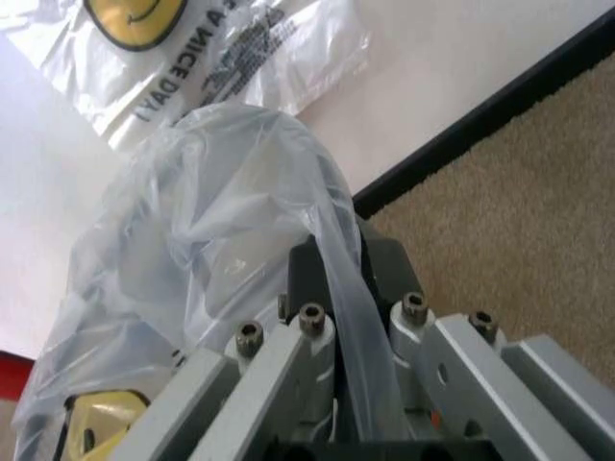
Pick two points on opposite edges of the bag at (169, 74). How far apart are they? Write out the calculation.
Actual size ≈ 32.7 cm
Opposite edges: (44, 74), (341, 74)
Size in pixels = 341 - 44 = 297 px
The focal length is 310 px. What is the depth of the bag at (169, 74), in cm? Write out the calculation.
Depth = focal length · actual size / size in pixels = 310 · 32.7 / 297 = 34.1 cm
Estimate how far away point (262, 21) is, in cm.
33.2
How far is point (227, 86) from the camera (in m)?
0.37
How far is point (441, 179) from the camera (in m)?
0.49
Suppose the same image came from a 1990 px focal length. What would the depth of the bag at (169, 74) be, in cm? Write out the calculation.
Depth = focal length · actual size / size in pixels = 1990 · 32.7 / 297 = 219.1 cm
